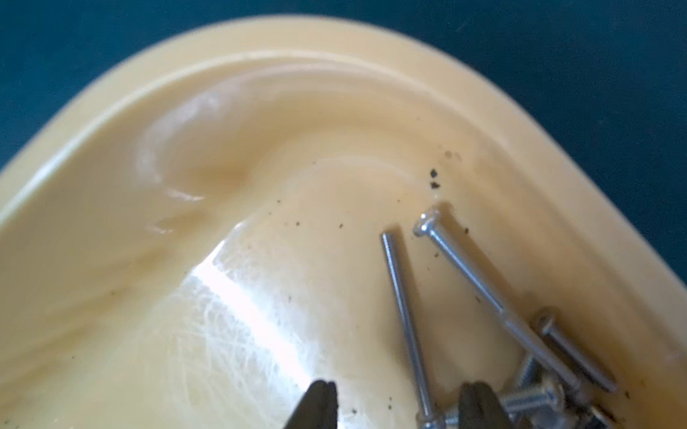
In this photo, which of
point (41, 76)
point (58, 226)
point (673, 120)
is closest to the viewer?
point (58, 226)

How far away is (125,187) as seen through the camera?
8.6cm

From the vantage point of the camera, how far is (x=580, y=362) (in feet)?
0.38

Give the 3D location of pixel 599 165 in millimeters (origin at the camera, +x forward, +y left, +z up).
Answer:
(115, -77, 14)

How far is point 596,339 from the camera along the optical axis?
115mm

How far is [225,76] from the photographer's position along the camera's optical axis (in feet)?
0.23

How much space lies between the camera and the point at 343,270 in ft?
0.42

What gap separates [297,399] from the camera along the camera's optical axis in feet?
0.45

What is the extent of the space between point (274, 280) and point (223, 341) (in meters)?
0.03

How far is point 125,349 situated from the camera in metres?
0.14

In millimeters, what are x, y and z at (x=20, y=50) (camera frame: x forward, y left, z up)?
(139, 102, 50)

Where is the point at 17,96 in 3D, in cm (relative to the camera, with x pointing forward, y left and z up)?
(14.0, 10.3, 3.6)

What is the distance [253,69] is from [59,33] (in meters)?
0.10

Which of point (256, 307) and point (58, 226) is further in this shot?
point (256, 307)

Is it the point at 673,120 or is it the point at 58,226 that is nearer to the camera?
the point at 58,226

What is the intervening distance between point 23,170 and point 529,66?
0.12 meters

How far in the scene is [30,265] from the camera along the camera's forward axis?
3.44 inches

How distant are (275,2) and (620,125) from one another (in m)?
0.11

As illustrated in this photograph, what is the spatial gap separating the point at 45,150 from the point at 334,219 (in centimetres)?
7.4

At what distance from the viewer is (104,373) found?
14.4 cm

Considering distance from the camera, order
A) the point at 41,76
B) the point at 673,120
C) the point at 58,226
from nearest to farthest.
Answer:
the point at 58,226
the point at 673,120
the point at 41,76

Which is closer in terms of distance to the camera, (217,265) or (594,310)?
(594,310)

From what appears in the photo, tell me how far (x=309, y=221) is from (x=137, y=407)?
7.9 cm
